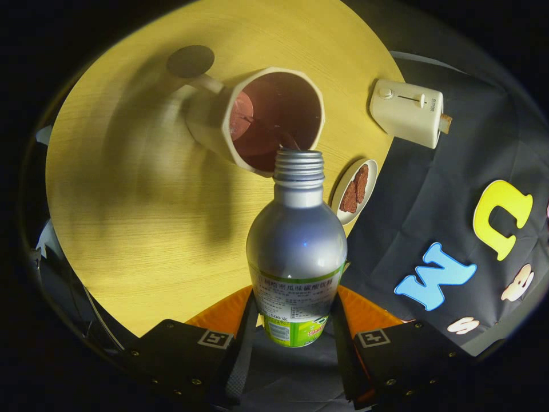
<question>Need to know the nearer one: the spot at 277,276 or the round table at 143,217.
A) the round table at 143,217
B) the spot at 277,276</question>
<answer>B</answer>
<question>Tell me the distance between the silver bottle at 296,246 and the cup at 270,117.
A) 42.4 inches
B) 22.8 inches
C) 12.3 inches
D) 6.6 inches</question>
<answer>D</answer>
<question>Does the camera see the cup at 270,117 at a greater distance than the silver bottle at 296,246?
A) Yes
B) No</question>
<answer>A</answer>
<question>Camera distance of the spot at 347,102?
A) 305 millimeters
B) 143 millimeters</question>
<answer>A</answer>
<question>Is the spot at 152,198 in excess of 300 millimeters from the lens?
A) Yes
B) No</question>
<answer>B</answer>
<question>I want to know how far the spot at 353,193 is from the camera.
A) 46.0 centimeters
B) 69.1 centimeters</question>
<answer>A</answer>
